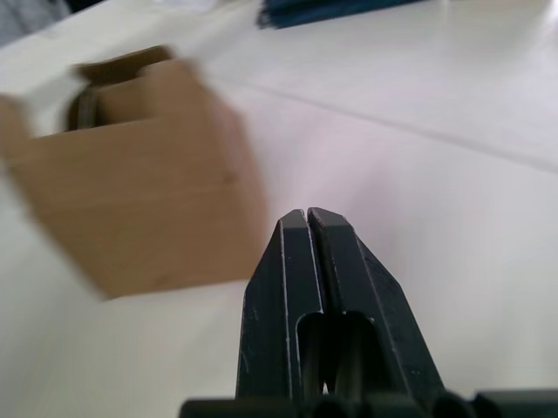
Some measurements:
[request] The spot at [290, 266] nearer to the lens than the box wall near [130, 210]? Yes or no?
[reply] yes
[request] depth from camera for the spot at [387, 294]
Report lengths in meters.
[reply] 0.063 meters
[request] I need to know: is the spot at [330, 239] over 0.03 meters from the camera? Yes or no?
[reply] yes
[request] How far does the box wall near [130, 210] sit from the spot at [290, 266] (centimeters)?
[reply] 11.2 centimeters
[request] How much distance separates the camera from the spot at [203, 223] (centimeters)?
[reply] 16.3 centimeters
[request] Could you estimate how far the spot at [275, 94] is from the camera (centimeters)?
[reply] 31.3 centimeters
